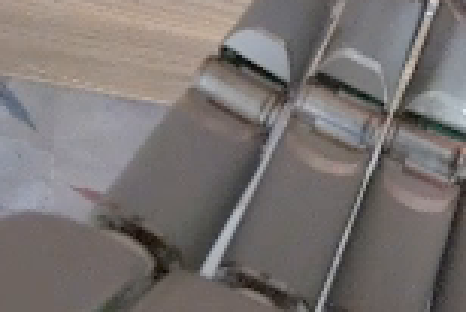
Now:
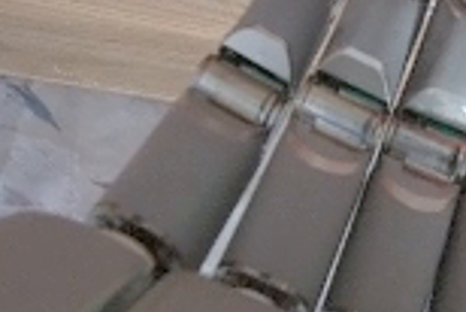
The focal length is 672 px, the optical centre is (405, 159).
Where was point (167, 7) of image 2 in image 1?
[143, 0]
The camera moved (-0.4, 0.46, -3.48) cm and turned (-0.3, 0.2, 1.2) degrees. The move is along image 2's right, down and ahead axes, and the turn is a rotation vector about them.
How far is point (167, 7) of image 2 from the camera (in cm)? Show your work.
Same point in image 1: (143, 0)
Lens distortion: small, but non-square pixels can throw off triangulation
Estimated depth: about 40.3 cm
